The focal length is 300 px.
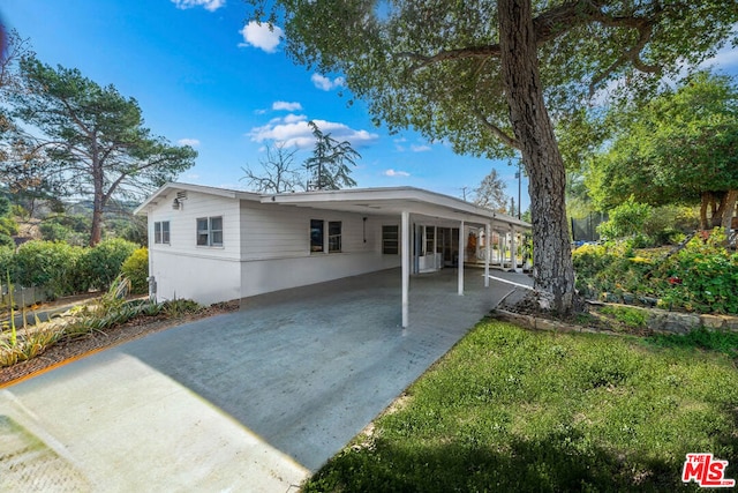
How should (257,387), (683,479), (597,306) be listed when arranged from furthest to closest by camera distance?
1. (597,306)
2. (257,387)
3. (683,479)

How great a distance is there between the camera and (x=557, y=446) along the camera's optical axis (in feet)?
7.77

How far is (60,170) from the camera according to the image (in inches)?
607

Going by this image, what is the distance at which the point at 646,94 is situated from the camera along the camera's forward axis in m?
7.78

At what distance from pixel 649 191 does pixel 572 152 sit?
949 cm

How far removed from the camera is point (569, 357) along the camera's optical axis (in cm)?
402

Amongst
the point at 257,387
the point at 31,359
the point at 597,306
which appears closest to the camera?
the point at 257,387

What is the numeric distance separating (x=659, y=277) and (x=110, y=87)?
21.9 meters

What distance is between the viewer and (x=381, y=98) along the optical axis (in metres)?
8.87

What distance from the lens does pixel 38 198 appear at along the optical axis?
48.7 feet

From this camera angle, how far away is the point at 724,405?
111 inches

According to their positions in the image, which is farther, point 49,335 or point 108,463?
point 49,335

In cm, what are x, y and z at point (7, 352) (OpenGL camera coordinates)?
(-482, -141, -402)

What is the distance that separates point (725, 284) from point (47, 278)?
20.0 metres

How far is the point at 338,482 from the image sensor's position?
2068 millimetres

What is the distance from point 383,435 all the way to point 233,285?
6206mm

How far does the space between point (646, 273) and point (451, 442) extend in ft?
19.8

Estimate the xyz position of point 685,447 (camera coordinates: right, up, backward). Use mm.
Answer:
(2426, -1537, -2312)

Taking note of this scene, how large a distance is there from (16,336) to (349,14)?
7.87 metres

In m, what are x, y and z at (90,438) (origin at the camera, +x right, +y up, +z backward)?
(-2.41, -1.66, -2.62)

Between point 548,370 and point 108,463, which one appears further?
point 548,370

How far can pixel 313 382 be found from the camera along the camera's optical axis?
353cm
